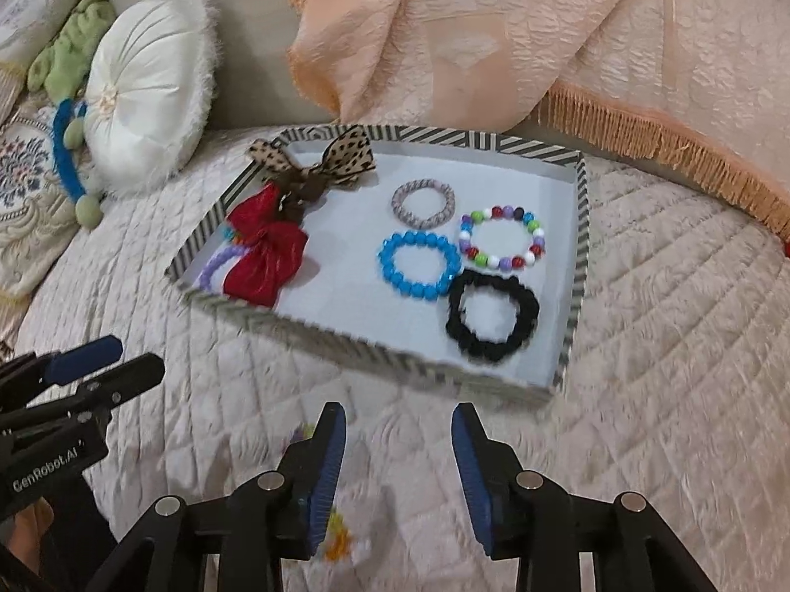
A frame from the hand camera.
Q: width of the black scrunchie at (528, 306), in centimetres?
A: Maybe 5.7 cm.
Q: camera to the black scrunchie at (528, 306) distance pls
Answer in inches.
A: Approximately 8.4 in.
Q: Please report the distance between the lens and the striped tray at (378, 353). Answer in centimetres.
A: Close to 20.9 cm.
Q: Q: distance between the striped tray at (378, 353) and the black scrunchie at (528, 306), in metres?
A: ~0.099 m
